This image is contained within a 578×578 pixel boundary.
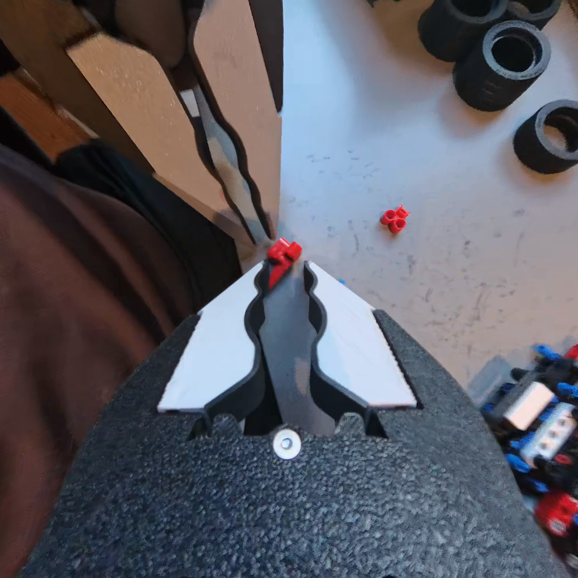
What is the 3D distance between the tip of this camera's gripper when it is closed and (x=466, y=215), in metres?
0.122

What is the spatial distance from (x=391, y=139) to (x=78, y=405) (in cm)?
24.5

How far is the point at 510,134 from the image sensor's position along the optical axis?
0.165m

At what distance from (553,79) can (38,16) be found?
0.936 feet

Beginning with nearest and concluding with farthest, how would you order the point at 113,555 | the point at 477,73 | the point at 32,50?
the point at 113,555 → the point at 32,50 → the point at 477,73

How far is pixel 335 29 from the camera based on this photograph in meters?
0.176

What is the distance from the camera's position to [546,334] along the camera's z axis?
0.150 metres

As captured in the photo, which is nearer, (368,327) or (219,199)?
(368,327)

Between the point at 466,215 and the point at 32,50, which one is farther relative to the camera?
the point at 466,215

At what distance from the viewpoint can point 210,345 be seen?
0.080 m

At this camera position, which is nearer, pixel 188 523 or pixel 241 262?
pixel 188 523

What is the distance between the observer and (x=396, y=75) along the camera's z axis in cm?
17.1

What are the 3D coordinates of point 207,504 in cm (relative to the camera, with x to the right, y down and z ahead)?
(-1.4, 3.8, 4.3)

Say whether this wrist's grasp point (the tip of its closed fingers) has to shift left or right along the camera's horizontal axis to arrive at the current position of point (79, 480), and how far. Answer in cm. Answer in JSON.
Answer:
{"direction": "left", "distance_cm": 4.2}

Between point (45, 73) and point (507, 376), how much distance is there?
0.839ft

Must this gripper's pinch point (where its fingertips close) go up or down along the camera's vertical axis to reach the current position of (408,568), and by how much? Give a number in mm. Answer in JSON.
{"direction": "down", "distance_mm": 57}

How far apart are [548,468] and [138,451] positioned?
0.177 meters

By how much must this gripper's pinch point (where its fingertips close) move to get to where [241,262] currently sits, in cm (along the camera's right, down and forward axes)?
(-3.0, -0.3, 0.4)

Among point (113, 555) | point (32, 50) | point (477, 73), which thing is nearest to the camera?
point (113, 555)

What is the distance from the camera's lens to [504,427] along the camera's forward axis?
0.122 m

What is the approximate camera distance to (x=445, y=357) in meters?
0.149

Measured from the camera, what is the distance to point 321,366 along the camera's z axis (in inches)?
2.89

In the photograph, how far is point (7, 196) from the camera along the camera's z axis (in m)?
0.126

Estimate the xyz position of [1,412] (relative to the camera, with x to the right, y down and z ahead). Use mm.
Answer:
(-122, 52, 103)

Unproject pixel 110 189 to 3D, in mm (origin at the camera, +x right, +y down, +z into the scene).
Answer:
(-196, -109, 266)

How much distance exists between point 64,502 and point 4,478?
104mm

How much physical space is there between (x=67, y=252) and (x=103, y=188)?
0.178 metres
